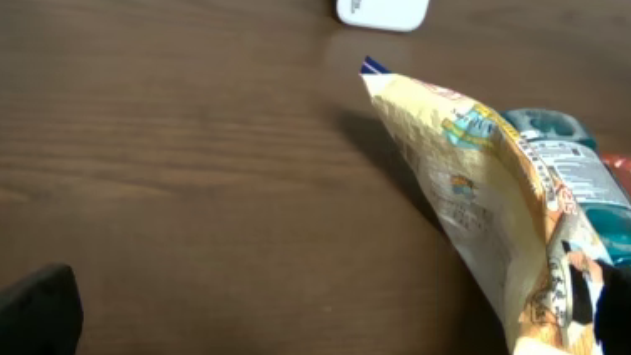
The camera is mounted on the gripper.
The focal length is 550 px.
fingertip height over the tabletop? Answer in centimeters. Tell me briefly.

The drop is 15.8 centimeters.

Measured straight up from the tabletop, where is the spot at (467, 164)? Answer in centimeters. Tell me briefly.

Its height is 6.7 centimeters.

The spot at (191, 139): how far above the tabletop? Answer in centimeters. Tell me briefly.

Its height is 0.0 centimeters.

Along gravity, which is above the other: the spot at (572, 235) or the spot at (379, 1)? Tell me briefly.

The spot at (572, 235) is higher.

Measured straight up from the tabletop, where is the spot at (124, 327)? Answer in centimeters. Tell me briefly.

Its height is 0.0 centimeters.

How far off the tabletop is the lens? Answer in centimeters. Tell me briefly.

The camera is at 24.0 centimeters.

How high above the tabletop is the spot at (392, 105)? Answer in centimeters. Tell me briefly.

Its height is 6.4 centimeters.

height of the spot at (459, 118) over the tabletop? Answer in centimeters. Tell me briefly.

Its height is 8.4 centimeters.

